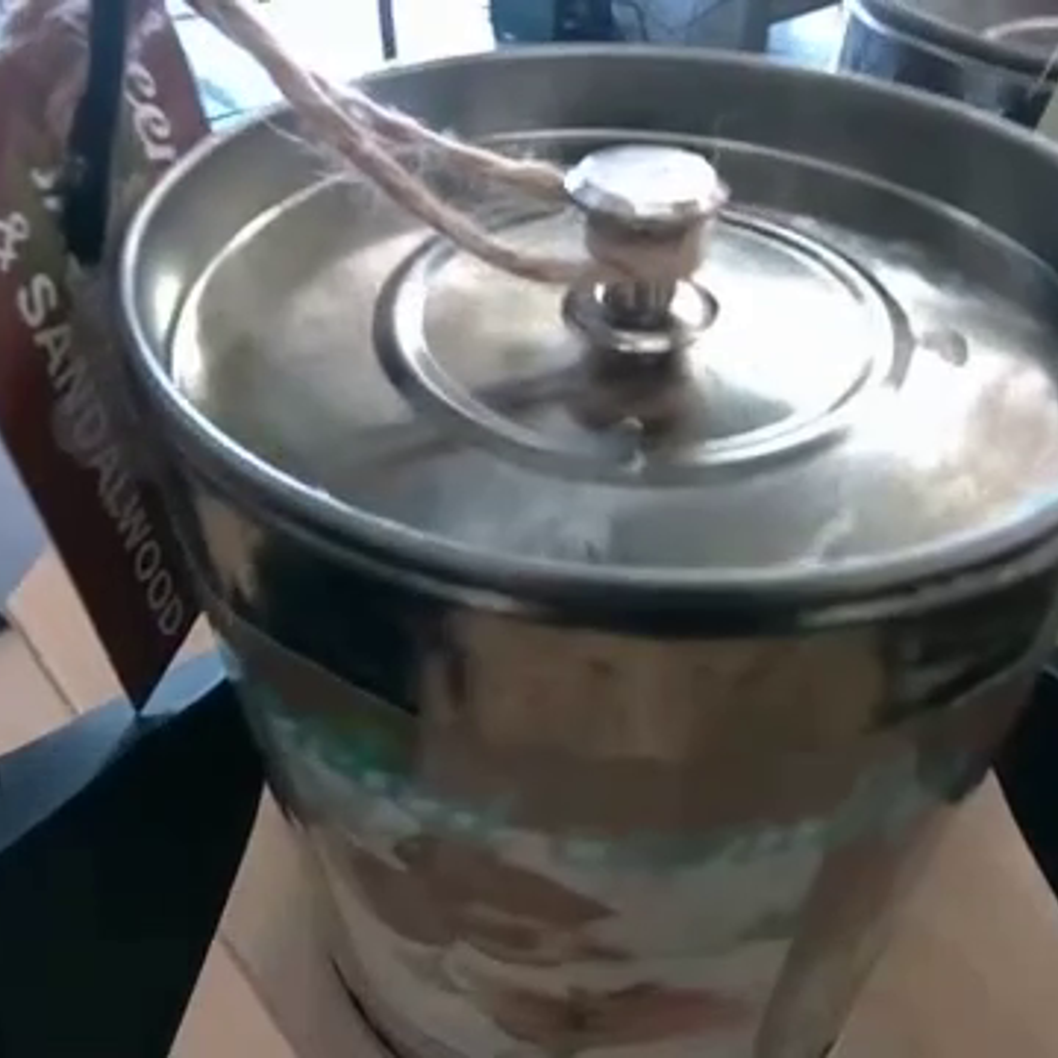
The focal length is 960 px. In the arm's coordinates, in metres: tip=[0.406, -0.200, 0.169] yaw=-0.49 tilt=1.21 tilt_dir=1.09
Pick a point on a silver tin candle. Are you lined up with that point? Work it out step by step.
Silver tin candle: at (636, 442)
Going straight down, the gripper lands at: (653, 694)
Error right in the image ≈ -0.004 m
Error up in the image ≈ -0.016 m (measured parallel to the ground, though from here the point appears above the landing spot)
Image right, in the arm's axes = (cos(yaw), sin(yaw)) = (cos(-0.49), sin(-0.49)) = (0.882, -0.471)
Image up, in the arm's axes = (-sin(yaw), cos(yaw)) = (0.471, 0.882)
Move = error right * image right + error up * image up = -0.004 * (0.882, -0.471) + (-0.016) * (0.471, 0.882) = (-0.011, -0.012) m
Target = tip + move = (0.406, -0.200) + (-0.011, -0.012) = (0.395, -0.212) m
Length of the move = sqrt((-0.011)^2 + (-0.012)^2) = 0.016 m
Lined up (within 0.02 m)? 0.016 < 0.02, so yes
